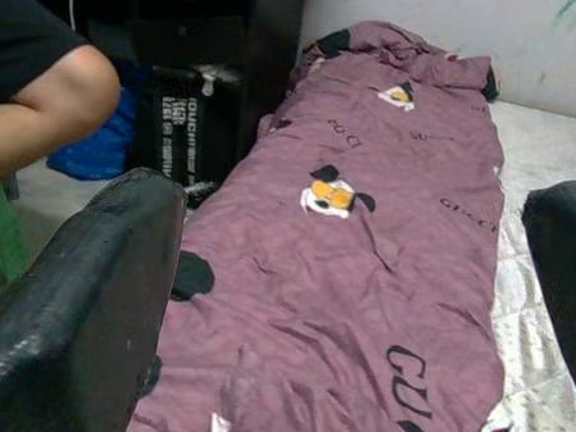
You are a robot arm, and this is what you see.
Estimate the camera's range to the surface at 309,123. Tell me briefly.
Around 40.0 in.

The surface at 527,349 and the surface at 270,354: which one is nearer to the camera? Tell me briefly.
Should be the surface at 270,354.

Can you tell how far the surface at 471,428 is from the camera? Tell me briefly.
Depth: 19.2 in.

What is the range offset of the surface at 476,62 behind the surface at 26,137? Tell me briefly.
Something like 18.6 in.

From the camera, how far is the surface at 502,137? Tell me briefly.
Looks like 45.0 in.

